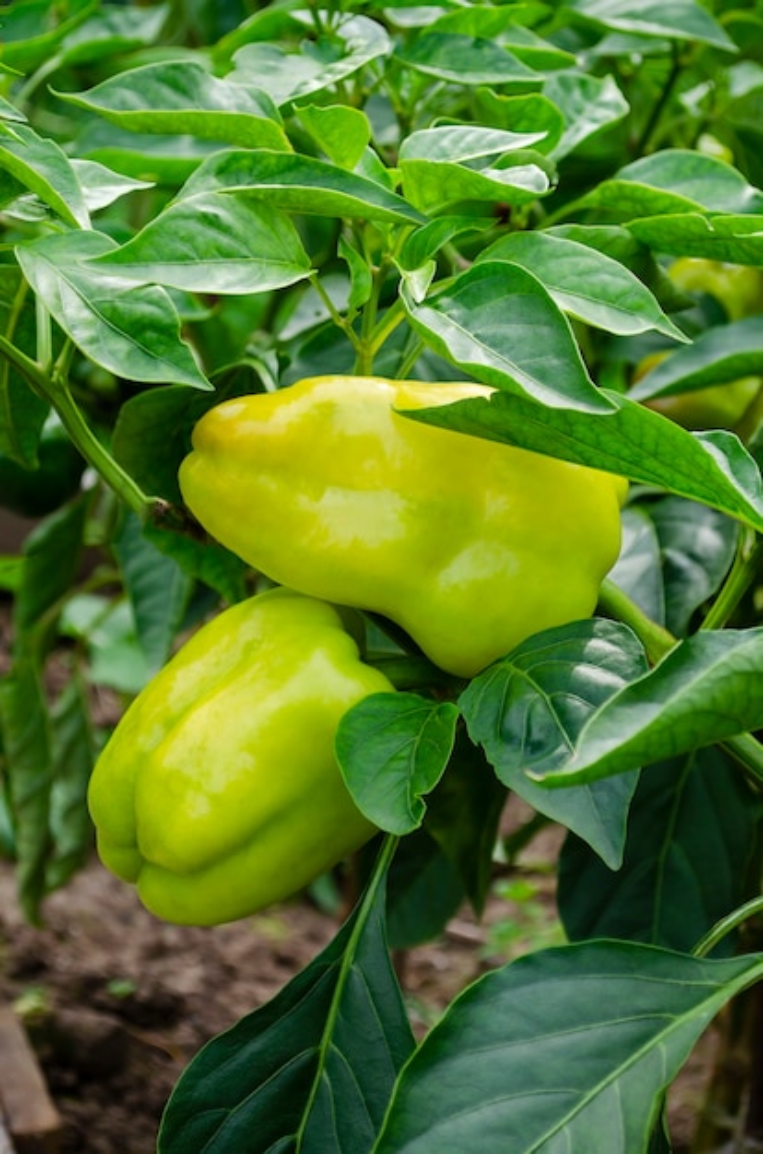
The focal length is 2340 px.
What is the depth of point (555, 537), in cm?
55.7
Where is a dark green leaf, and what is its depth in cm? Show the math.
Location: (299, 185)
Endpoints: (198, 168), (419, 212)
Size in the image = √((419 − 198)² + (212 − 168)²) = 225 px
Actual size ≈ 5.3 cm
Distance = focal length × actual size / size in the image = 2340 × 5.3 / 225 = 55.1 cm
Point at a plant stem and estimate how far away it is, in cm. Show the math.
Location: (636, 620)
Endpoints: (601, 587), (668, 651)
Size in the image = √((668 − 601)² + (651 − 587)²) = 93 px
Actual size ≈ 2.4 cm
Distance = focal length × actual size / size in the image = 2340 × 2.4 / 93 = 60.4 cm
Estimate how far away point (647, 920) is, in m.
0.717
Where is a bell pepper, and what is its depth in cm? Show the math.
Location: (404, 513)
Endpoints: (194, 447), (603, 576)
Size in the image = √((603 − 194)² + (576 − 447)²) = 429 px
Actual size ≈ 10.3 cm
Distance = focal length × actual size / size in the image = 2340 × 10.3 / 429 = 56.2 cm
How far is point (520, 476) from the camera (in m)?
0.560
